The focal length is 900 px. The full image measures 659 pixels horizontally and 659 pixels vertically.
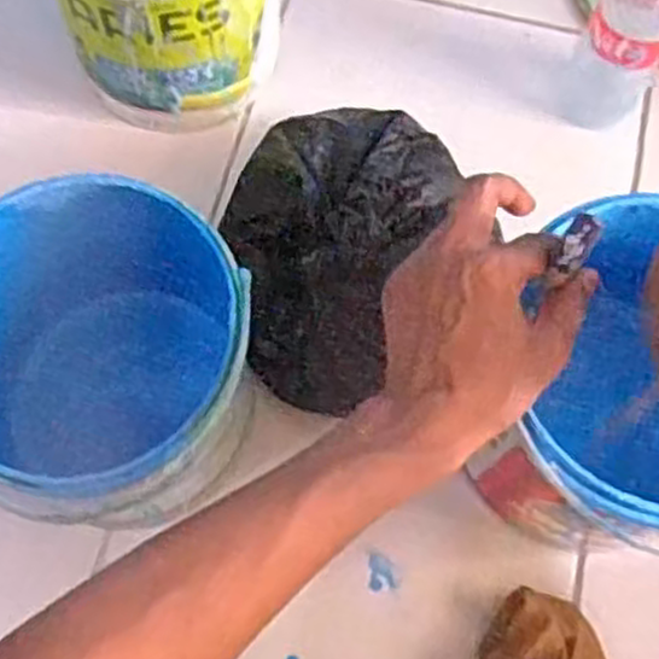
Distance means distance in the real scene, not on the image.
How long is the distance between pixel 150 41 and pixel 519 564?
43.1cm

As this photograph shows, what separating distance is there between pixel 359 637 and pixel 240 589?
0.267 m

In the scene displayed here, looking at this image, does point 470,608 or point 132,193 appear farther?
point 470,608

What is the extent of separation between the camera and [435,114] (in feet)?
2.406

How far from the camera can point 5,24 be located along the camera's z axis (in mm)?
816

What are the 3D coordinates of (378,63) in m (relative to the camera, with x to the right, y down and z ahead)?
(0.041, -0.222, 0.740)

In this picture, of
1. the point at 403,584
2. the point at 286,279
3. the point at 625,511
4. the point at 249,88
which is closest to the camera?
the point at 625,511

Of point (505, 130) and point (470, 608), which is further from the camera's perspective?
point (505, 130)

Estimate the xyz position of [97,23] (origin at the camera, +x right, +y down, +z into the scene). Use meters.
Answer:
(-0.159, -0.210, 0.596)

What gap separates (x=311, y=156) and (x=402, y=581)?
288mm

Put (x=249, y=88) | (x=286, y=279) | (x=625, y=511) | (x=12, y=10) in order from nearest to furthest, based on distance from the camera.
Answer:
(x=625, y=511), (x=286, y=279), (x=249, y=88), (x=12, y=10)

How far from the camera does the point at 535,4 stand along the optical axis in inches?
29.88

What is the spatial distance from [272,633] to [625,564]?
0.237 m

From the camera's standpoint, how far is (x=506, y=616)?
0.591 metres

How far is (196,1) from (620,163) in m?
0.356

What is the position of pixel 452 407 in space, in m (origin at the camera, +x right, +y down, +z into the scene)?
(0.055, 0.034, 0.414)

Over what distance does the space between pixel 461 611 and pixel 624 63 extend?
1.270ft

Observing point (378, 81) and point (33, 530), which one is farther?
point (378, 81)

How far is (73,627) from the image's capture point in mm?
331

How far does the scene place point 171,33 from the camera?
0.594 metres

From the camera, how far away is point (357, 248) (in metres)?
0.567

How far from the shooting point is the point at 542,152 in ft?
2.375

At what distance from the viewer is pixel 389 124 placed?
64.1cm
